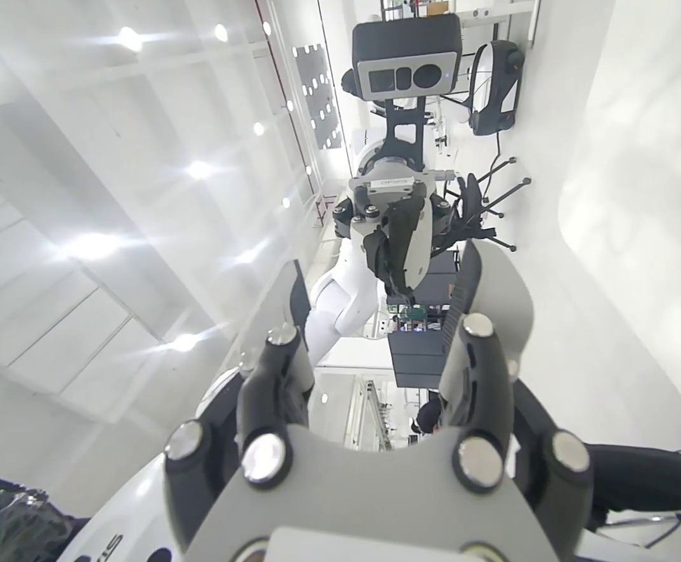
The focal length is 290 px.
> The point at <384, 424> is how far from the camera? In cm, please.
638 centimetres or so.
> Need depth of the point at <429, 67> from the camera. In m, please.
Approximately 0.16 metres.
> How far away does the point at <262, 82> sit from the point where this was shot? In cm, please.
600 centimetres from the camera.
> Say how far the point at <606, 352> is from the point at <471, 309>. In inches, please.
About 67 inches, straight-line.
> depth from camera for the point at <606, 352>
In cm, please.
Around 123 centimetres.
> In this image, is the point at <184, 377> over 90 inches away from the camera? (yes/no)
Yes.
